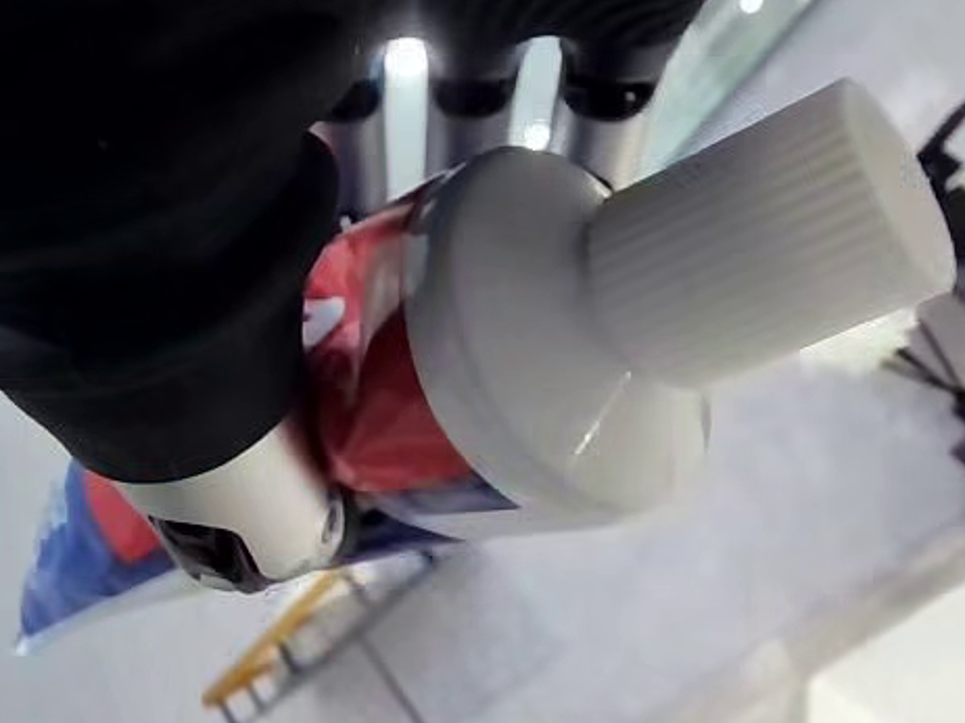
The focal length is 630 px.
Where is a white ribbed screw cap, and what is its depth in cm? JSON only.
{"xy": [771, 247], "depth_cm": 7.5}
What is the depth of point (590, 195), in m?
0.095
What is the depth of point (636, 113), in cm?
12.4
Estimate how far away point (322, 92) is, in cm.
6.6
